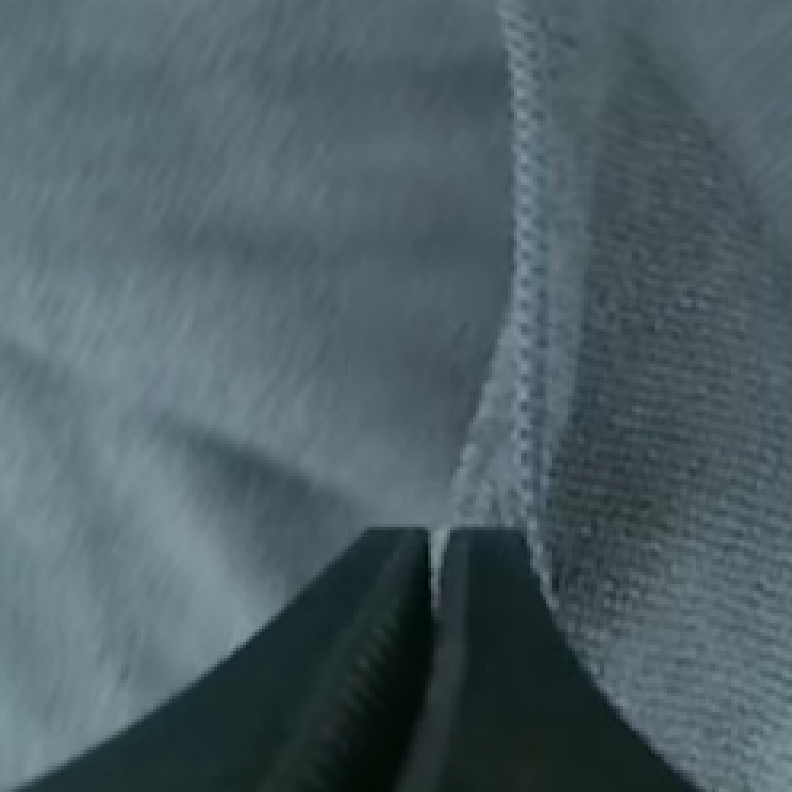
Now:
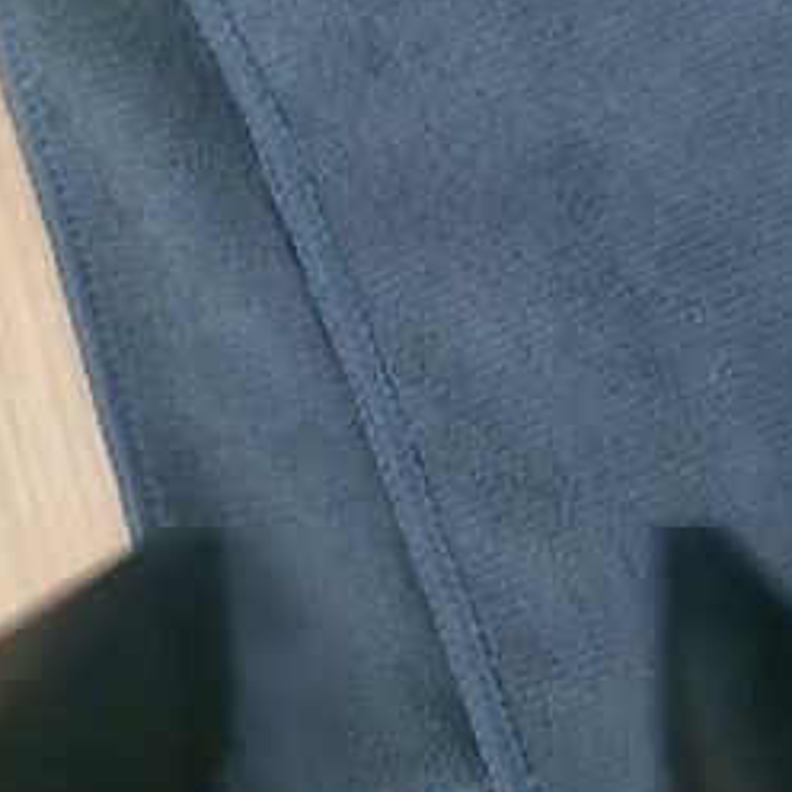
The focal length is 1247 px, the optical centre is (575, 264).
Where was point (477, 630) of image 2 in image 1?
out of view
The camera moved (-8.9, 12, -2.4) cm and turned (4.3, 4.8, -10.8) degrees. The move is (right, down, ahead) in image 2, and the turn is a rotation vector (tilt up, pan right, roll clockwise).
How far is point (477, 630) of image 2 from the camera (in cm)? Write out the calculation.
Match in image 1: out of view, so can't triangulate
Estimated depth ≈ 20.2 cm
